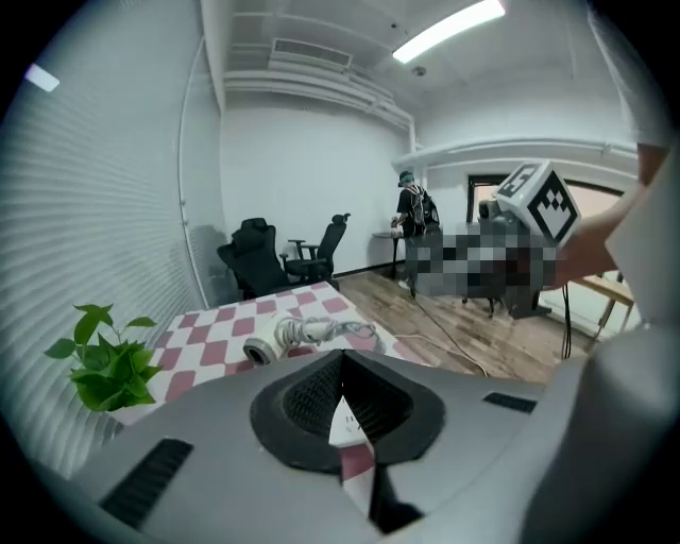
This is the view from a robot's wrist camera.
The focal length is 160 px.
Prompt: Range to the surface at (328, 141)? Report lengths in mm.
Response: 1962 millimeters

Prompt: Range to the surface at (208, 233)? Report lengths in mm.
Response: 1003 millimeters

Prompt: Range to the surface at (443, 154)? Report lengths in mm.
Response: 1786 millimeters

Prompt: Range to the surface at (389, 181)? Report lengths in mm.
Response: 2646 millimeters

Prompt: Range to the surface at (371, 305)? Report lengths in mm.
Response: 1922 millimeters

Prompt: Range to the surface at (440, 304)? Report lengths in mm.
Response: 1790 millimeters

